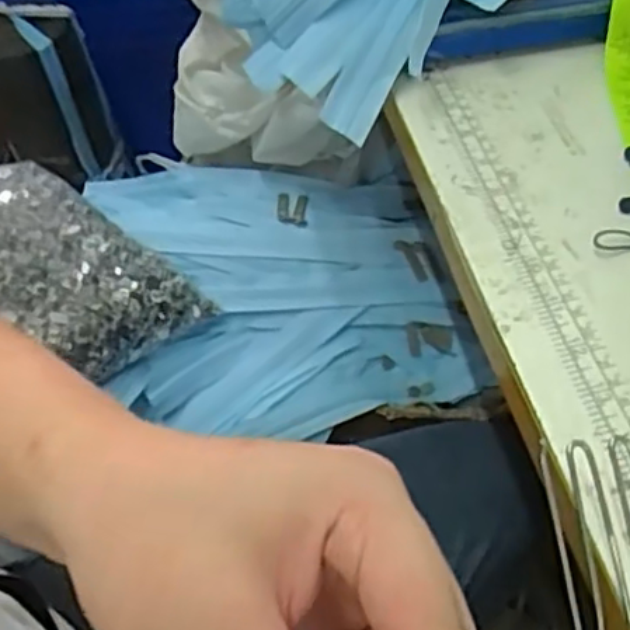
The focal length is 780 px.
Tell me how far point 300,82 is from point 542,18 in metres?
0.159

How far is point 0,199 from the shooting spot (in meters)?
0.668

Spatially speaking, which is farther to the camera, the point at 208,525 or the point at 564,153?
the point at 564,153

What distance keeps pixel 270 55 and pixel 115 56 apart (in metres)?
0.714

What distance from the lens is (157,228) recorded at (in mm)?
692

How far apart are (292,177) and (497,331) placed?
390 millimetres

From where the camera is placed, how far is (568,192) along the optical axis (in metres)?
0.417

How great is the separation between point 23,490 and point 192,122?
493mm

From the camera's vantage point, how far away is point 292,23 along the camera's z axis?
471 millimetres

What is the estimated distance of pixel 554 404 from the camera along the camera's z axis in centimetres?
35.0

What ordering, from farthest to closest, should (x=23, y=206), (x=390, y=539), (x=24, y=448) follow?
(x=23, y=206) → (x=24, y=448) → (x=390, y=539)

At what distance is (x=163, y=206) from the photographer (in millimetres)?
720

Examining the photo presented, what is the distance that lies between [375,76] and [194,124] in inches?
10.05

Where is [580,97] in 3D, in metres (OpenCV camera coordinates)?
(0.165, -0.136, 0.461)

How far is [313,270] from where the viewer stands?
2.216 ft

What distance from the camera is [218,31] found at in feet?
2.208

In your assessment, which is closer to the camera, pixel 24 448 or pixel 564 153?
pixel 24 448

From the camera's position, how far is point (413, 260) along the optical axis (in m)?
0.675

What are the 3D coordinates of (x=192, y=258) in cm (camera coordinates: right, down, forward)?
(-10.2, -4.9, 68.0)

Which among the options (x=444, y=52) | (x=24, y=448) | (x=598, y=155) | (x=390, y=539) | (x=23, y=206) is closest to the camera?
(x=390, y=539)

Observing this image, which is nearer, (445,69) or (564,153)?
(564,153)

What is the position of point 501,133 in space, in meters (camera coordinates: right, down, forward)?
(0.112, -0.109, 0.451)

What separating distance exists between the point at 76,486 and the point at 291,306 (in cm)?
44.8
